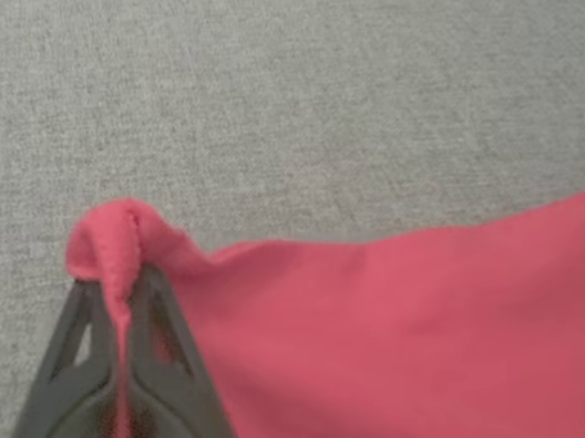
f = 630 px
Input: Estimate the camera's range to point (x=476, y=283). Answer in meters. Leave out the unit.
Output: 0.147
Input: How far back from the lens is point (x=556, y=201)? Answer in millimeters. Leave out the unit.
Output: 168
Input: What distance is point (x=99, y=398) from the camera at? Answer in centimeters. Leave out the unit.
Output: 7.3
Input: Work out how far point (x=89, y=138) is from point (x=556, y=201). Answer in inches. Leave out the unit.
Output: 4.5
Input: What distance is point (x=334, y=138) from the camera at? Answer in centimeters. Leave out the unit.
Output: 17.1
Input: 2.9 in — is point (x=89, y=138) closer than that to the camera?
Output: no
